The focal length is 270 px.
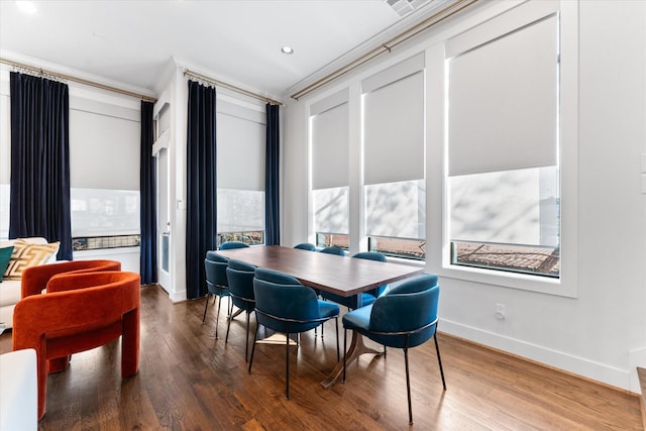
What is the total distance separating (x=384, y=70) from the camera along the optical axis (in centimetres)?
350

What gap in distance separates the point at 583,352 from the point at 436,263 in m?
1.29

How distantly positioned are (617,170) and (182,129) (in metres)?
4.81

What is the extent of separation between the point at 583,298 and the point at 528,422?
111 cm

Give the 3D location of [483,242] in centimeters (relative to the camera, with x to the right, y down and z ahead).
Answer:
(162, 27, 272)

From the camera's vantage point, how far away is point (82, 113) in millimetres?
4219

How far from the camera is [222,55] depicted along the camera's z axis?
3793 millimetres

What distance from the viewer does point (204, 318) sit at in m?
3.20

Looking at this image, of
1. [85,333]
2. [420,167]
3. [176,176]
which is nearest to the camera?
[85,333]

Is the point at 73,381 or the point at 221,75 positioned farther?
the point at 221,75

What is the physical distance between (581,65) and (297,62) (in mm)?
3247

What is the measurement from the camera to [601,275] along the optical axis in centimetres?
205

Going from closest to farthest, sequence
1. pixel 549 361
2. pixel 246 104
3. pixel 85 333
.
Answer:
pixel 85 333, pixel 549 361, pixel 246 104

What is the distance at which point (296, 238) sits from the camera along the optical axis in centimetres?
501

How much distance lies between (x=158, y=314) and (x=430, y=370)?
10.5 feet

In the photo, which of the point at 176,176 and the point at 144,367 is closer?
the point at 144,367

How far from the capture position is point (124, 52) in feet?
12.1

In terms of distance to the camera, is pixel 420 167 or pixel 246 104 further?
pixel 246 104

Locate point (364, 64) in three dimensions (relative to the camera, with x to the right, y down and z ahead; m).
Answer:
(0.58, -2.10, 3.73)

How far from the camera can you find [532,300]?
2.35 metres

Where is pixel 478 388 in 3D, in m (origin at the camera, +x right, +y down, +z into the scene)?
(1.13, 1.26, 1.96)

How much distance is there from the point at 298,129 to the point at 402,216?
261 centimetres

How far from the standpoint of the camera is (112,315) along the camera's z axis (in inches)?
74.4
